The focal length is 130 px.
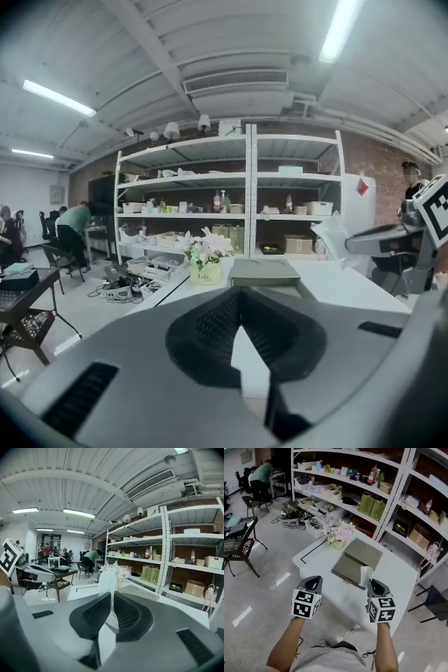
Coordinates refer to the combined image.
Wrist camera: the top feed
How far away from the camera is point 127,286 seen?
4.535 ft

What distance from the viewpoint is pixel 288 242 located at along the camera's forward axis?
4.213 feet

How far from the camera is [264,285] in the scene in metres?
0.407

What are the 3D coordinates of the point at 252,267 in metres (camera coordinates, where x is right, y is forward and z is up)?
(0.108, 0.485, -0.171)

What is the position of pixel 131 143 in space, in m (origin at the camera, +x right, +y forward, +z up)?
(-2.034, 2.331, 1.721)

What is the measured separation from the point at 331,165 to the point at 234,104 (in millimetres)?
1711

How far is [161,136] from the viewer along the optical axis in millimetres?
2120

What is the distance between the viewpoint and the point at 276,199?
1.810 meters

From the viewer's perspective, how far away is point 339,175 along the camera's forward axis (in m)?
1.024

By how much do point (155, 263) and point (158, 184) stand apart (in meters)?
1.000

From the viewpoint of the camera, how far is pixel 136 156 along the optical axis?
156.6 centimetres

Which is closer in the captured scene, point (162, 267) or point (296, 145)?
point (296, 145)

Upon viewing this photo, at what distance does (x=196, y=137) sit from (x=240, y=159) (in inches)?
34.83

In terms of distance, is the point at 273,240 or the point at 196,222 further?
the point at 196,222

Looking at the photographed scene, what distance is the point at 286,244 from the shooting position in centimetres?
129.8

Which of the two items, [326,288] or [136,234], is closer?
[326,288]

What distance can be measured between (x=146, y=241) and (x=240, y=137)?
5.636 ft

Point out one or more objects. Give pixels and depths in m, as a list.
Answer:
- packet (336, 238): 0.179 m
- box (263, 272): 0.447 m
